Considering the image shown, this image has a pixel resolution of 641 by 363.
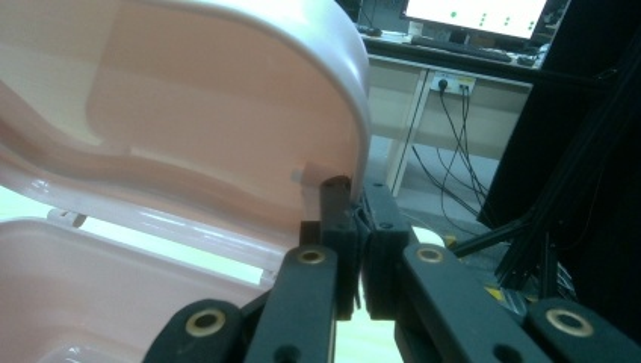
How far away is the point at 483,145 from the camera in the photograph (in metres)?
1.418

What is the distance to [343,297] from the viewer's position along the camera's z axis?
0.260 ft

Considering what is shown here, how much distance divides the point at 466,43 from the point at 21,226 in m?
1.764

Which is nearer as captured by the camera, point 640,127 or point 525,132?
point 640,127

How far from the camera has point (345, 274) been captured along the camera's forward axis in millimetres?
79

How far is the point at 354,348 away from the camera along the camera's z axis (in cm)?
29.7

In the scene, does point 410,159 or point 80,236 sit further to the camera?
point 410,159

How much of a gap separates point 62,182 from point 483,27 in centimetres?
165.4

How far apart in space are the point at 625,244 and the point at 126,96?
1299mm

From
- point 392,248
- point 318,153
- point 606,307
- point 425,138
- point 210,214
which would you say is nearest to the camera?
point 392,248

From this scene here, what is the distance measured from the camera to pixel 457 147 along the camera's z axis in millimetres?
1446

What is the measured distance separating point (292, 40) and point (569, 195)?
1.233 meters

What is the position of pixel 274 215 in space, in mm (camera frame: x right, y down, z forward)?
(-26, 20, 190)

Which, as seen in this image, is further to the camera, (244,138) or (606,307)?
(606,307)

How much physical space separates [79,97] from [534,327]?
227 mm

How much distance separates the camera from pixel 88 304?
236 millimetres

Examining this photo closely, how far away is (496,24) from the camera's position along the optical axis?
4.650ft

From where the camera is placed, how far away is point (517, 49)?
1.537 m

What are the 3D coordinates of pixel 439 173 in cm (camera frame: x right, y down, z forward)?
(70.7, -5.0, 195.0)

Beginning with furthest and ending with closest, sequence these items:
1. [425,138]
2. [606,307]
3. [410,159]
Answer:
[410,159] → [425,138] → [606,307]

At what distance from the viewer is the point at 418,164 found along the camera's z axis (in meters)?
2.030

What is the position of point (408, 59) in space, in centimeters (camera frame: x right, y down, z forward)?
(25.3, -34.7, 93.4)
